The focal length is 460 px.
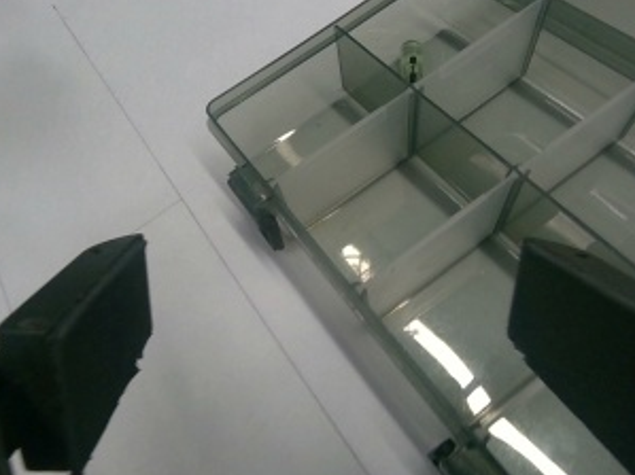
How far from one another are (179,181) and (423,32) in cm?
14.2

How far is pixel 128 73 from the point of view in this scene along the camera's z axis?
256 millimetres

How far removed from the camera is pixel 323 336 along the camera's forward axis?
17.5 centimetres

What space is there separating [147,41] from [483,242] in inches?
8.59

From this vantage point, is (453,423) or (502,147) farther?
(502,147)

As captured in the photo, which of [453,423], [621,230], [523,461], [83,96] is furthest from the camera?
[83,96]

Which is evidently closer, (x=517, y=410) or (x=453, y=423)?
(x=453, y=423)

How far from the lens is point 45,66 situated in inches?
10.60

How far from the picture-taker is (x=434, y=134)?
0.582 ft

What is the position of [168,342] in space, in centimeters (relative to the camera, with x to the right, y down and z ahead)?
(-6.0, 4.2, 18.2)

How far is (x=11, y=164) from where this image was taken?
0.783 feet

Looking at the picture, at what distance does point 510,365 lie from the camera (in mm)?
162

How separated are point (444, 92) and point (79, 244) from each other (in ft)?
0.569

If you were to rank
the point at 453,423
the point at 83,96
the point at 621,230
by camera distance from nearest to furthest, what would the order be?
the point at 453,423 < the point at 621,230 < the point at 83,96

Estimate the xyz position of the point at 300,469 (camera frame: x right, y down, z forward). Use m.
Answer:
(-0.006, 0.079, 0.156)

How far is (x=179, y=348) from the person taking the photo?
0.593ft

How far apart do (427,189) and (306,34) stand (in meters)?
0.115

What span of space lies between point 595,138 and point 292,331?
0.130m

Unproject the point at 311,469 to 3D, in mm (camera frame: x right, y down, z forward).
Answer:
(-2, 79, 156)

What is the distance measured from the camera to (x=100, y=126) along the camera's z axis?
24.1 cm

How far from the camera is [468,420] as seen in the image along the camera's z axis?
0.155 m

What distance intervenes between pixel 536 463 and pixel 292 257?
0.110 m

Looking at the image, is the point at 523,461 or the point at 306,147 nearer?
the point at 523,461
